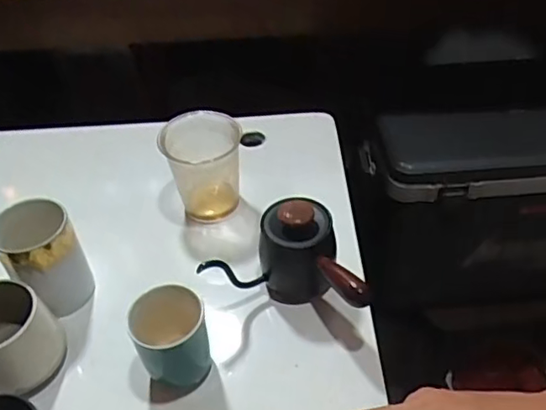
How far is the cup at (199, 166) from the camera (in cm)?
67.0
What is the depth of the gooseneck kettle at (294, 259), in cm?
57.9
